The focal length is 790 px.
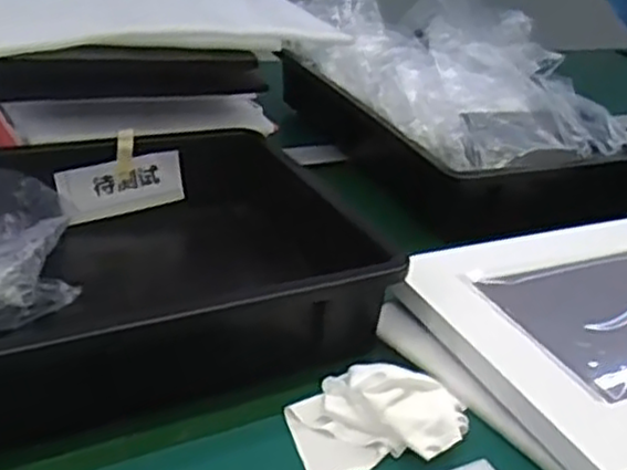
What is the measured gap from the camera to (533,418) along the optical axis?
1.561 ft

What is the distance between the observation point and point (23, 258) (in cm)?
52.0

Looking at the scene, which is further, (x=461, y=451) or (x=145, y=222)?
(x=145, y=222)

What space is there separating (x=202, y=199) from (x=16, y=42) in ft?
0.663

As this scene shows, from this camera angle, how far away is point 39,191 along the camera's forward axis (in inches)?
22.68

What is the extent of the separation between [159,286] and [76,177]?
12.3 cm

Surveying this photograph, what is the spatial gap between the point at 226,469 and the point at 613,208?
0.504 m

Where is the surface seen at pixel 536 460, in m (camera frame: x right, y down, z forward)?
(0.134, 0.135, 0.469)

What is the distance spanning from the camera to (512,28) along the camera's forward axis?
97.2 centimetres

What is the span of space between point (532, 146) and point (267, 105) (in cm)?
40.3

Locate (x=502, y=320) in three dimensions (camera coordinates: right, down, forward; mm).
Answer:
(134, 61, 553)

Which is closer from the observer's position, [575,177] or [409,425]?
[409,425]

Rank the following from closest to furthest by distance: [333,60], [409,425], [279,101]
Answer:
[409,425] → [333,60] → [279,101]

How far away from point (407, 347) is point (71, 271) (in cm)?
33.0

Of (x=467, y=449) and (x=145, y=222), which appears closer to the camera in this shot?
(x=467, y=449)

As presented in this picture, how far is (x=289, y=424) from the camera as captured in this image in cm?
49.0

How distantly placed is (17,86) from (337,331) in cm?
38.0

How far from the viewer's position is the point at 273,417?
0.492 meters

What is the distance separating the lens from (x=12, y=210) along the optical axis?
581 millimetres

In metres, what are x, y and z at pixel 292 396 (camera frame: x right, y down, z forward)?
(-0.013, 0.102, 0.509)

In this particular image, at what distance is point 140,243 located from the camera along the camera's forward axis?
0.736 metres

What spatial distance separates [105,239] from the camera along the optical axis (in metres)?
0.733

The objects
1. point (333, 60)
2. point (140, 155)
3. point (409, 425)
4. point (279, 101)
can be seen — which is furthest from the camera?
point (279, 101)
